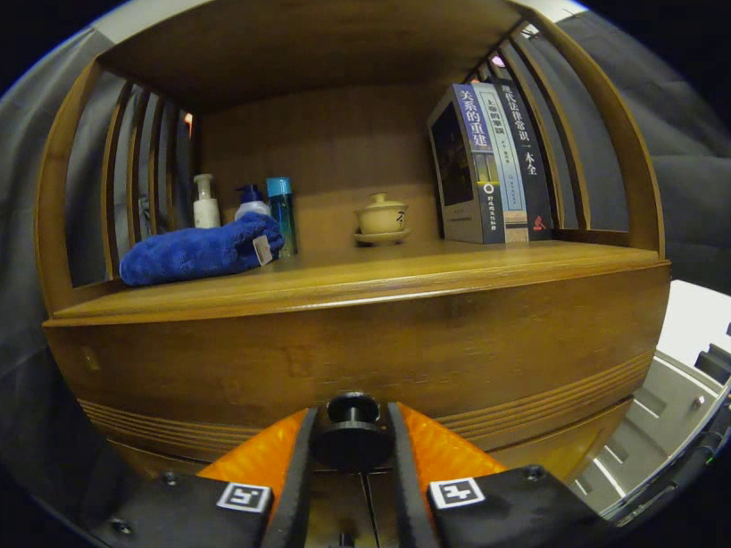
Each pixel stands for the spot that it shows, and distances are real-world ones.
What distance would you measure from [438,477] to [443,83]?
2.196ft

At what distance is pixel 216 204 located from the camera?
0.452m

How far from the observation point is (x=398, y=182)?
0.500 metres

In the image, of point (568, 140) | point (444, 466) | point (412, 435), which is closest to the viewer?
point (444, 466)

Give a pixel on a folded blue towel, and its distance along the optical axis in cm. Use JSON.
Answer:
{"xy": [197, 250], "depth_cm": 25.5}

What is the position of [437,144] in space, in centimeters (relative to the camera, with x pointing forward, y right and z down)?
(42.1, 11.8, -24.2)

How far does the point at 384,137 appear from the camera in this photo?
0.487 m

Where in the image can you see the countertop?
(398, 275)

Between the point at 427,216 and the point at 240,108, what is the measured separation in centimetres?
45.2

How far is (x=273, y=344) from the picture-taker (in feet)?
0.459

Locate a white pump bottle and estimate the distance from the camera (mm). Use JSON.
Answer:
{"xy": [206, 202], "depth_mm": 434}

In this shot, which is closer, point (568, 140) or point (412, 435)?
point (412, 435)

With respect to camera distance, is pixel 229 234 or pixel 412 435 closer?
pixel 412 435

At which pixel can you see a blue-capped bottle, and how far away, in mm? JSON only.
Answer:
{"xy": [282, 212], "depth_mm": 436}

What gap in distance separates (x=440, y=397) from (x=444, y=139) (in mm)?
398

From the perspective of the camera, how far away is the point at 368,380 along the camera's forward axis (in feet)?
0.468

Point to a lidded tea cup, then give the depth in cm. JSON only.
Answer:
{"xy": [383, 218], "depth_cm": 40.6}

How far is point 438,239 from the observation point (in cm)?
50.1

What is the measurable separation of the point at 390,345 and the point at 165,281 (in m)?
0.256

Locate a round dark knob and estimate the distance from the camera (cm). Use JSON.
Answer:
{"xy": [353, 428], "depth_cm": 10.0}

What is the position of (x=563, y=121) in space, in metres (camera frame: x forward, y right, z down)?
(0.236, 0.234, -0.212)

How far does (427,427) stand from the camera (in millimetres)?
107

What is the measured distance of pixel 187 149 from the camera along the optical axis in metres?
0.432
